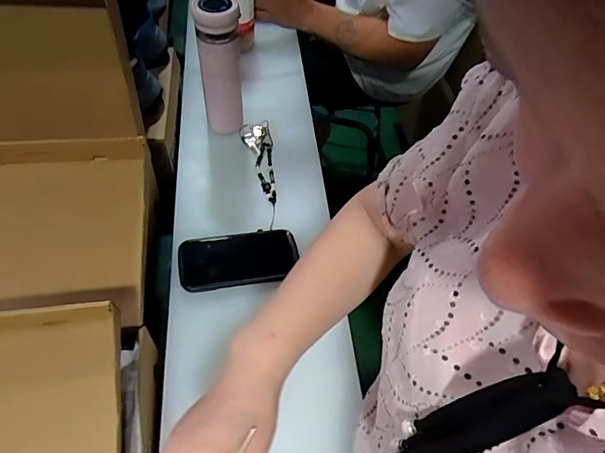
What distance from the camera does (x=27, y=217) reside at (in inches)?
25.67

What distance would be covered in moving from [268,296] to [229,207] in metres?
0.162

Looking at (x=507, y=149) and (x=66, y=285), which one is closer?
(x=507, y=149)

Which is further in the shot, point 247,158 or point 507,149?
point 247,158

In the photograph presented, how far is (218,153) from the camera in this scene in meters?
0.758

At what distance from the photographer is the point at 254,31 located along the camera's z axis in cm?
94.1

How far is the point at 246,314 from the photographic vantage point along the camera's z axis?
23.81 inches

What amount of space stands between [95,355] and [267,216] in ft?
1.082

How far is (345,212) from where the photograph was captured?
44.7cm

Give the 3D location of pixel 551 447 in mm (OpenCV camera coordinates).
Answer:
(112, 99, 208)

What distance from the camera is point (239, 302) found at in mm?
607

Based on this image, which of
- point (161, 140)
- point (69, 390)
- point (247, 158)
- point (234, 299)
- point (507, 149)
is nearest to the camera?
point (507, 149)

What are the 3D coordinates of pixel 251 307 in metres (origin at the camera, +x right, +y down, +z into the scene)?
(-0.070, 0.109, 0.607)

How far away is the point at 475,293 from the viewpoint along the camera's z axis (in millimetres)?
267

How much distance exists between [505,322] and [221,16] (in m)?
0.562

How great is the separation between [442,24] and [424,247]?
772 millimetres

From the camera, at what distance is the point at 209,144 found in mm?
761

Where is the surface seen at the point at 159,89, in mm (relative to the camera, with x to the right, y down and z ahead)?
(-233, -223, 722)

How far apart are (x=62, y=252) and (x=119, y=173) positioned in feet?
0.640

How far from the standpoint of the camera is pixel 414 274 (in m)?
0.304

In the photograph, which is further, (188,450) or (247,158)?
(247,158)

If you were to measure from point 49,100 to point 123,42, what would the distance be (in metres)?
0.131

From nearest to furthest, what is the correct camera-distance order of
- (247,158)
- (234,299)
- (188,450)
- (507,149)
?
(507,149), (188,450), (234,299), (247,158)
